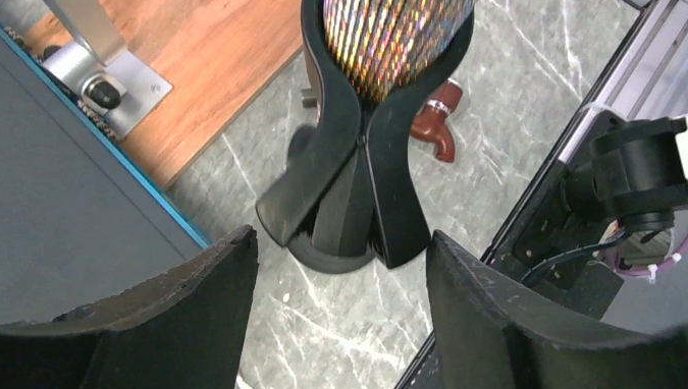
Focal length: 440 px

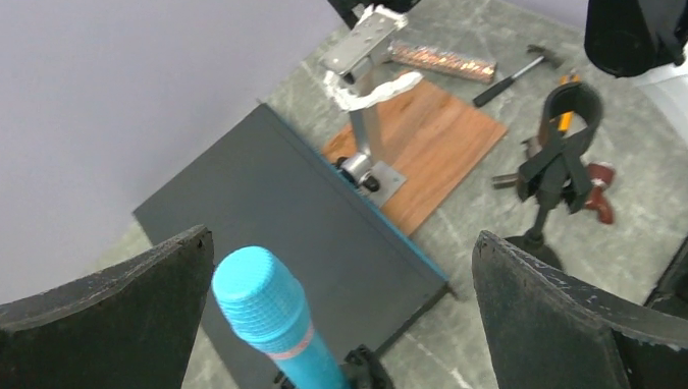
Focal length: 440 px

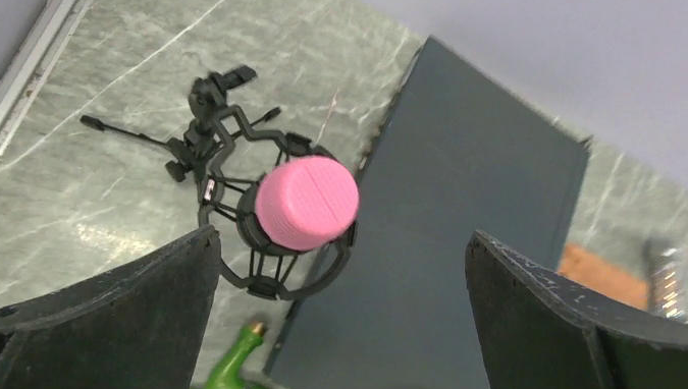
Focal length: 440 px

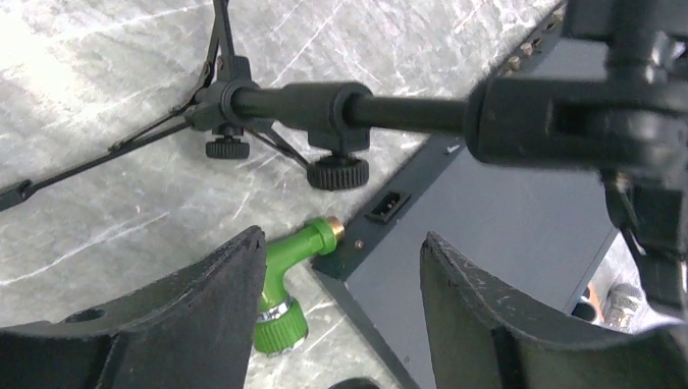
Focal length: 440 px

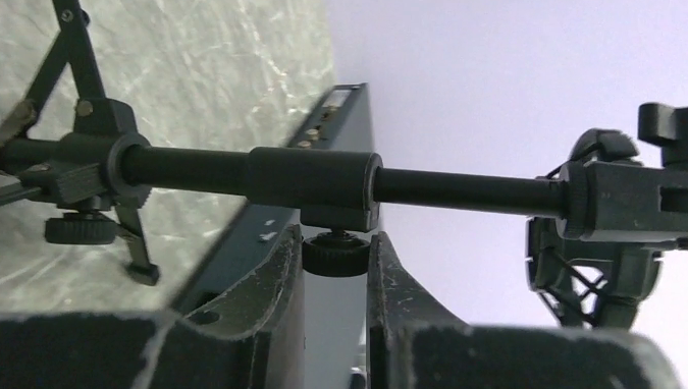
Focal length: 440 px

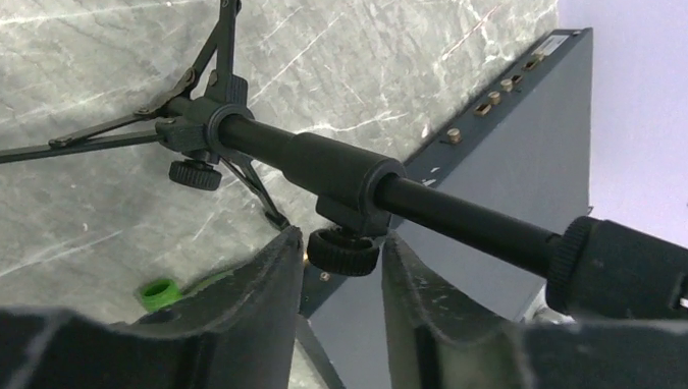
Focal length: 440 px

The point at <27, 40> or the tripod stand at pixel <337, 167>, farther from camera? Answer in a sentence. Seen from the camera, of the point at <27, 40> and the tripod stand at pixel <337, 167> the further one is the point at <27, 40>.
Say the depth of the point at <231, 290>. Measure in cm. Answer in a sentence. The distance from the camera to the point at <231, 290> comes out to 8.8 cm.
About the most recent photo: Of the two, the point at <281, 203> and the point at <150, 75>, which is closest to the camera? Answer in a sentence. In the depth comparison of the point at <281, 203> and the point at <150, 75>, the closer one is the point at <150, 75>.
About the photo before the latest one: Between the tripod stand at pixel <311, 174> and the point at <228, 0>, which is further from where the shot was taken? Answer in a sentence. Out of the point at <228, 0> and the tripod stand at pixel <311, 174>, the one further from the camera is the point at <228, 0>.
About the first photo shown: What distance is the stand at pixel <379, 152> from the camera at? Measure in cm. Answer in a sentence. Relative to the camera, the stand at pixel <379, 152> sits at a depth of 12.3 cm.
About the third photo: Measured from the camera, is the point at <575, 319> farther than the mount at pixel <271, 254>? No.
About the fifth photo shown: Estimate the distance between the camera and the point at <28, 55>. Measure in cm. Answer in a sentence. The camera depth at the point at <28, 55> is 18.8 cm.
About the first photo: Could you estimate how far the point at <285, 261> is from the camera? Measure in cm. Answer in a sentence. Relative to the camera, the point at <285, 261> sits at a depth of 43.7 cm.
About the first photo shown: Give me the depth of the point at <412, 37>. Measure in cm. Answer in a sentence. Relative to the camera, the point at <412, 37> sits at a depth of 9.5 cm.
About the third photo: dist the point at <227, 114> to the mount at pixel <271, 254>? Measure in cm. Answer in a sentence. Going straight from the point at <227, 114> to the mount at pixel <271, 254> covers 8.4 cm.
